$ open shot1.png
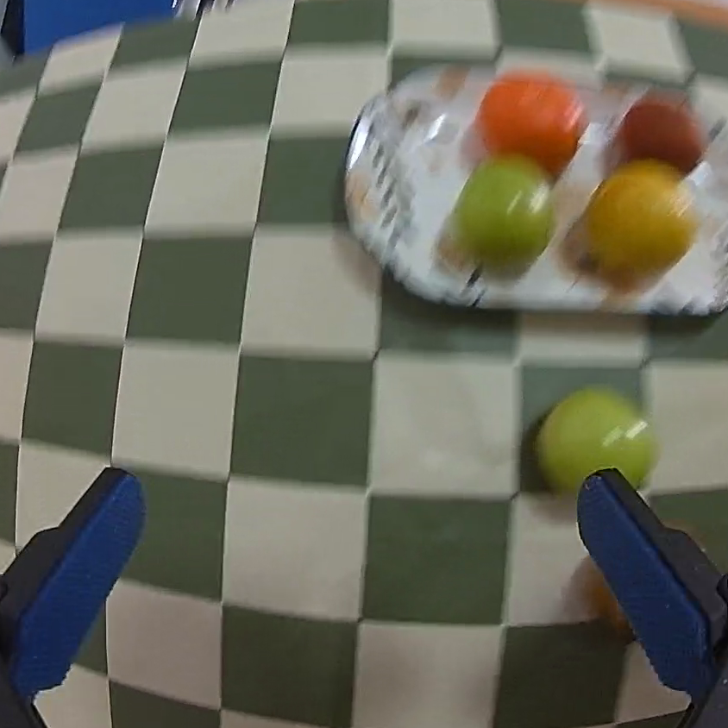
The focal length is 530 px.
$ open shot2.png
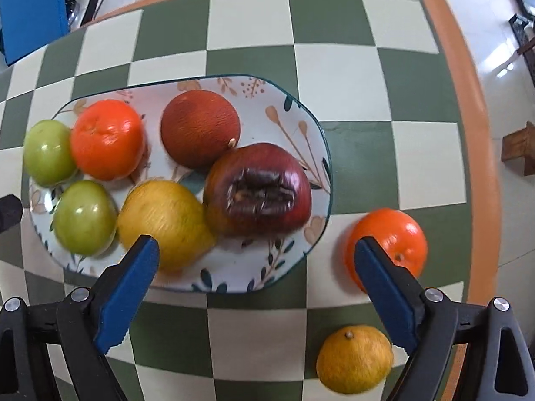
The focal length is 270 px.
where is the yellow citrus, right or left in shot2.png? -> left
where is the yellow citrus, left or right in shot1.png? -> right
